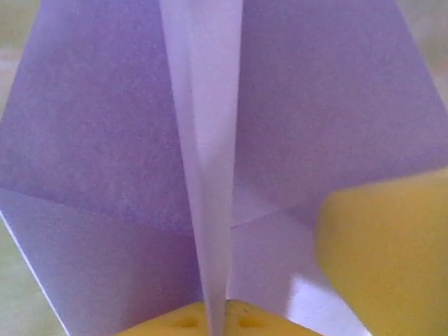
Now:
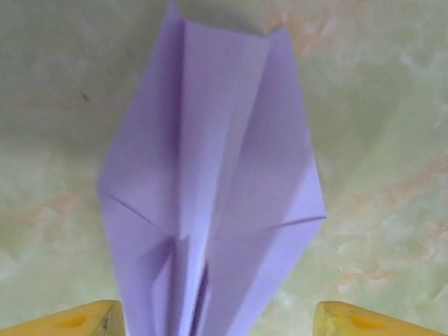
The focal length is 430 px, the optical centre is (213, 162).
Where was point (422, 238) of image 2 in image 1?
[444, 34]
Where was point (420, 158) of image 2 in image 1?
out of view
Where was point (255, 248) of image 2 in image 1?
[155, 126]
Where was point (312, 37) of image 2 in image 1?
out of view
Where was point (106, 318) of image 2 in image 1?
on the gripper
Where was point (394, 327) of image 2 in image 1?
on the gripper
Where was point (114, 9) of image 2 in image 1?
out of view
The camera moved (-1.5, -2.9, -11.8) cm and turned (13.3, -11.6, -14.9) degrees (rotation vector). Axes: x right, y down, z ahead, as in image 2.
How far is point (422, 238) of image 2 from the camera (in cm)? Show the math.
In image 1: (444, 34)
Lens distortion: small
With the camera's turn undone = (444, 34) rotated by (-13.3, 11.6, 14.9) degrees = (579, 208)
Shift in x = 579 − 422 = 157 px
Pixels from centre = 579 − 213 = 366 px
Depth = (focal length × move right − pixels from centre × move ahead) ÷ shift = (430 × (-1.5) − 366 × (-11.8)) ÷ 157 = (-645 − (-4318.8)) ÷ 157 = 3673.8 ÷ 157 = 23.4 cm
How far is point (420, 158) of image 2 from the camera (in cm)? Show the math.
In image 1: out of view, so can't triangulate
Depth by eye ≈ 23.6 cm
